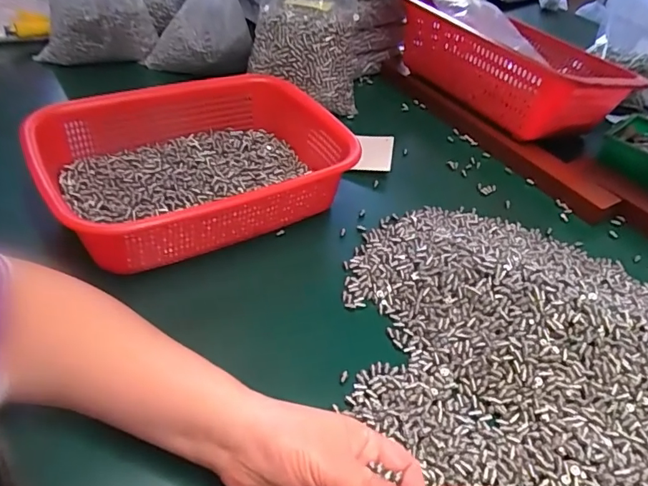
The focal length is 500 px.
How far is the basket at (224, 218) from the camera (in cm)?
51.3
